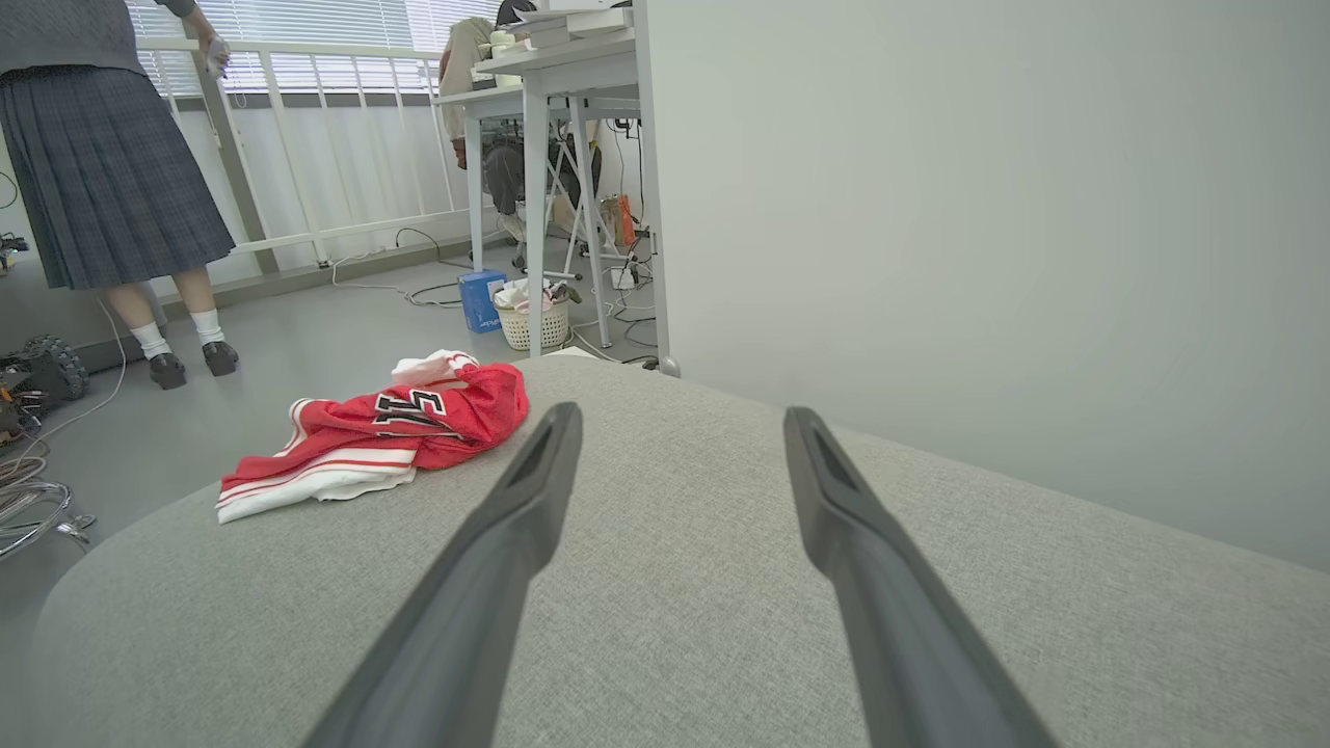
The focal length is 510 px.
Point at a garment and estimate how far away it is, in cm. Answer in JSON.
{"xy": [384, 436], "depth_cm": 38.1}
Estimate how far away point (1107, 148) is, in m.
0.404
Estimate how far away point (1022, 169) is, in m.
0.448
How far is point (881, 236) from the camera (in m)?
0.558
